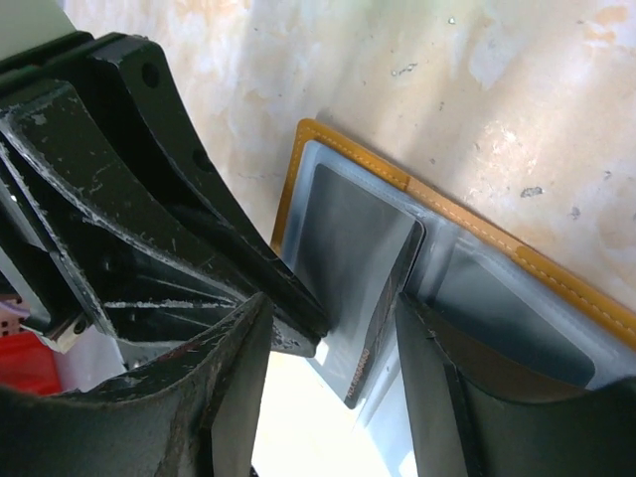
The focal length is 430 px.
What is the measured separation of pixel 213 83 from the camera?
25.4 centimetres

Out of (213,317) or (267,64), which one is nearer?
(213,317)

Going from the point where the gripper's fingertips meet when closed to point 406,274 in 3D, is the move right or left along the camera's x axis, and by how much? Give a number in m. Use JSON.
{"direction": "right", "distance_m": 0.024}

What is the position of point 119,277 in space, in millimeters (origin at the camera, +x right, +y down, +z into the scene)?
(-72, 14, 162)

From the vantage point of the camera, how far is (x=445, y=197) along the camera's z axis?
0.137 meters

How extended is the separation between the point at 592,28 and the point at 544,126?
2.5 cm

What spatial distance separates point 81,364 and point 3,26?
531 millimetres

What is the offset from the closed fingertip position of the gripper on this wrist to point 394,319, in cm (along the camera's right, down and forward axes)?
(2.1, 0.8, 0.4)

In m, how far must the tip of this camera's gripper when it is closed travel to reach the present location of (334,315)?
0.031

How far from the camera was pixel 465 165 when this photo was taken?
0.131 meters

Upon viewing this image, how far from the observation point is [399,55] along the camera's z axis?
0.485 feet

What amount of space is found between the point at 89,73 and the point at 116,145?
2.4cm

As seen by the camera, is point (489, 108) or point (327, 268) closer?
point (489, 108)

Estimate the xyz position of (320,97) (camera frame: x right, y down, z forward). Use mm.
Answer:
(1, -59, 182)

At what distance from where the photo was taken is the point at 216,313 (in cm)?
16.3

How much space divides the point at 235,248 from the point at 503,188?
94mm

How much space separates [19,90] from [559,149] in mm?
145

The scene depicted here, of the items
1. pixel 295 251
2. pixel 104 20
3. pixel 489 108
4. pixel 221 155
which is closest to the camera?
pixel 489 108

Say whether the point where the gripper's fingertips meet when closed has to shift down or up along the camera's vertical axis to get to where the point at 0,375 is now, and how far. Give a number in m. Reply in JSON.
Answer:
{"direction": "down", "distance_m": 0.178}

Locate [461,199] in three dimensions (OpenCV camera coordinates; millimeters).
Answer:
(46, -12, 133)

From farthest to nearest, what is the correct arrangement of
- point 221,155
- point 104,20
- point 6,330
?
point 6,330 > point 104,20 > point 221,155

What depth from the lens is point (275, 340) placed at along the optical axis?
0.538 feet

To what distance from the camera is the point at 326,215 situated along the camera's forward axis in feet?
0.582

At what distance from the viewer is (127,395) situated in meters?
0.068

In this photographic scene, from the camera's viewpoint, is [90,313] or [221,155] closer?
[90,313]

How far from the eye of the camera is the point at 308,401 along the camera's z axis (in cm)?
20.7

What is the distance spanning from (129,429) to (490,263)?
107 mm
